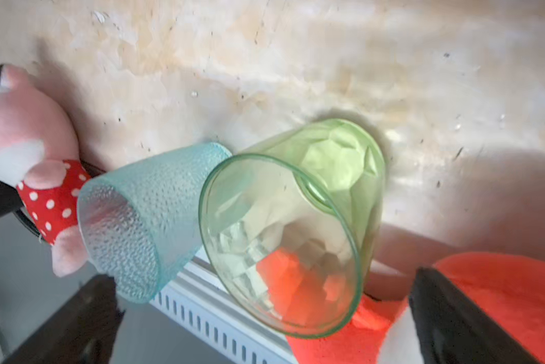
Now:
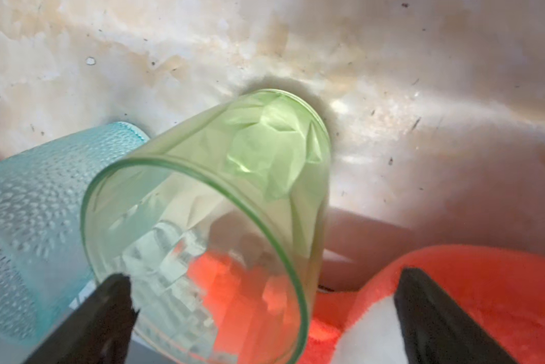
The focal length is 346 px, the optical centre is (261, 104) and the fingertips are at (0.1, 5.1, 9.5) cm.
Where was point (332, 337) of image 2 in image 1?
[383, 326]
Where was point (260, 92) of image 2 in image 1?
[327, 120]
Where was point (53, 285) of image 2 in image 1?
[169, 255]
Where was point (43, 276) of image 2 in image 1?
[165, 246]
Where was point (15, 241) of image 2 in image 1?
[149, 216]
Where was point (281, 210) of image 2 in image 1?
[341, 200]
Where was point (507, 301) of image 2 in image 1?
[526, 287]
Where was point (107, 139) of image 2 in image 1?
[205, 153]
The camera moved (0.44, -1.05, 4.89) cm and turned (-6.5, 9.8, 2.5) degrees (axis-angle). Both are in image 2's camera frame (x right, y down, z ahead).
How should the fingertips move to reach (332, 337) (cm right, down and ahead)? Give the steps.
In image 1: (383, 326)
Lens distortion: small
With the camera's turn undone = (383, 326) rotated by (6.5, -9.8, -2.5) degrees = (322, 262)
Disparity in y = 262 − 337 = -75 px
Pixels from centre = 262 − 104 = 158 px
Depth = (focal length × move down − pixels from centre × move ahead) / disparity = (346 × (-1.05) − 158 × 4.89) / (-75) = (-363.3 − 772.62) / (-75) = -1135.92 / (-75) = 15.1 cm
Right of the camera ≈ 3.1 cm
Down from the camera ≈ 9.4 cm
From the fingertips = (right, down, depth) − fingertips = (3.1, 9.4, 15.1) − (0.1, 5.1, 9.5) = (3.0, 4.3, 5.6) cm
Is that point where the fingertips would close? no
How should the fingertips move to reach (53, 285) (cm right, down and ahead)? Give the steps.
In image 1: (169, 255)
Lens distortion: small
With the camera's turn undone = (169, 255) rotated by (6.5, -9.8, -2.5) degrees = (114, 223)
Disparity in y = 223 − 285 = -62 px
Pixels from centre = 223 − 104 = 119 px
Depth = (focal length × move down − pixels from centre × move ahead) / disparity = (346 × (-1.05) − 119 × 4.89) / (-62) = (-363.3 − 581.91) / (-62) = -945.21 / (-62) = 15.2 cm
Right of the camera ≈ -9.2 cm
Down from the camera ≈ 7.4 cm
From the fingertips = (right, down, depth) − fingertips = (-9.2, 7.4, 15.2) − (0.1, 5.1, 9.5) = (-9.3, 2.3, 5.7) cm
Is that point where the fingertips would close? no
